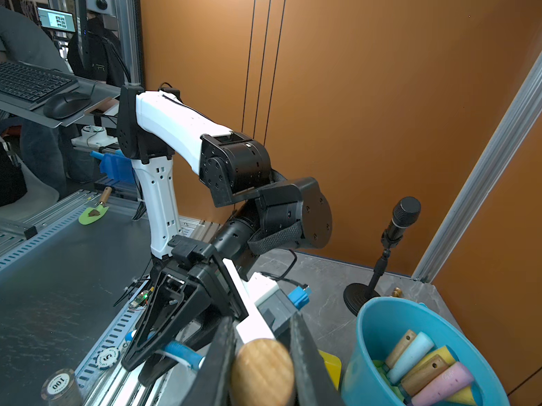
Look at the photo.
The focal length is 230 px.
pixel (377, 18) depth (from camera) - 54.9 cm
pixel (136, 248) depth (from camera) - 70.1 cm
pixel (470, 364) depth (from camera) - 40.1 cm
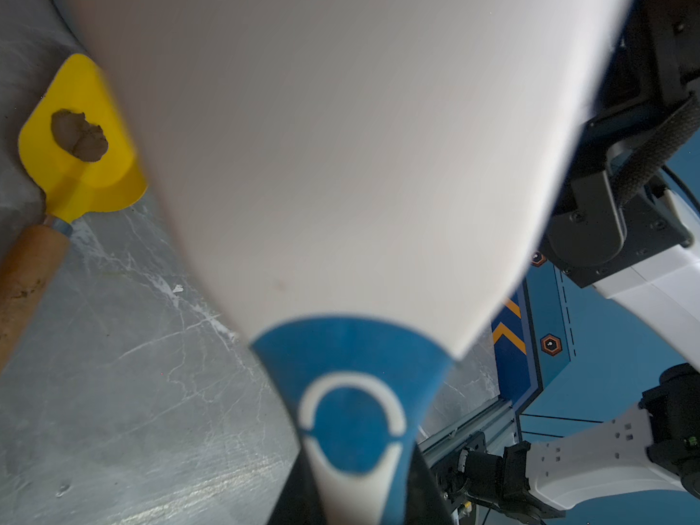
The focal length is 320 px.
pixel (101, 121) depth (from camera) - 21.7 cm
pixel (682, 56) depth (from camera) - 12.8 cm
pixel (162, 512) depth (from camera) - 22.6 cm
